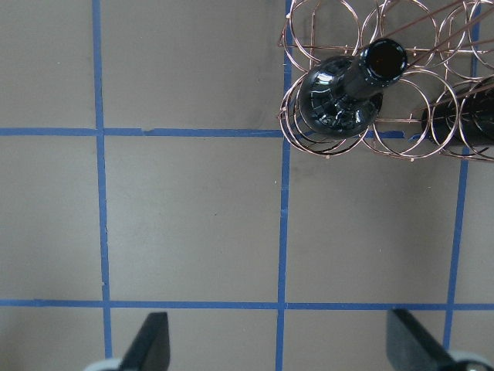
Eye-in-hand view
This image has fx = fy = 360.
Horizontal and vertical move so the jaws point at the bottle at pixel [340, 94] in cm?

right: 5.8; up: 11.8

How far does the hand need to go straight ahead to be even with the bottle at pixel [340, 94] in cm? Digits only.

12.6

